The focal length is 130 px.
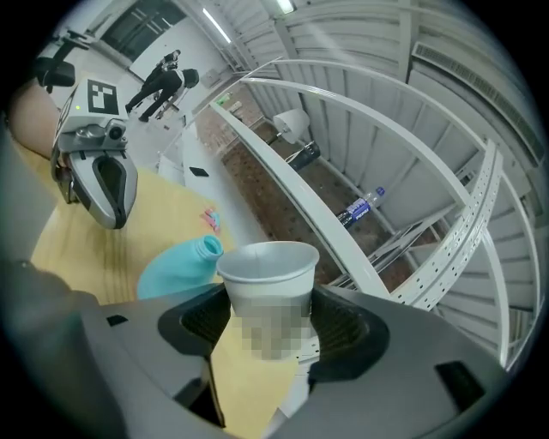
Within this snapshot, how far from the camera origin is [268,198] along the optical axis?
3.912ft

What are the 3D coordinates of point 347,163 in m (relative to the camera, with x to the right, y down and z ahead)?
(0.520, -0.387, 0.762)

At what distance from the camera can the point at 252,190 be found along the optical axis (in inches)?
51.06

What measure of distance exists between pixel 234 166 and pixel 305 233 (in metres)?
1.19

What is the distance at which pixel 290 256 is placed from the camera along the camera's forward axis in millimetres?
101

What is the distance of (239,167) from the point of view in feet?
4.86

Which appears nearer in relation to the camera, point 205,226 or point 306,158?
point 205,226

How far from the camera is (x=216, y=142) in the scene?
184.8cm

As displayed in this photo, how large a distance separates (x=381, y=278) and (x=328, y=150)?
0.98 meters

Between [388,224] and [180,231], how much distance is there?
1.06m

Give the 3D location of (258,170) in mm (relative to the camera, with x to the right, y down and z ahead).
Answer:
(-132, -542, 1342)

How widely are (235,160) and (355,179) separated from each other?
54.31 inches

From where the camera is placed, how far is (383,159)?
0.46m

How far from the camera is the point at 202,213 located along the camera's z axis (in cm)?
36.6

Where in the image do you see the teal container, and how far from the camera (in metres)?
(176, 269), 0.101 metres

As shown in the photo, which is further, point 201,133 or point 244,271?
point 201,133

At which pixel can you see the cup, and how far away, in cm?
(268,266), 10.5 cm

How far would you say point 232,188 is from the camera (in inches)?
45.36
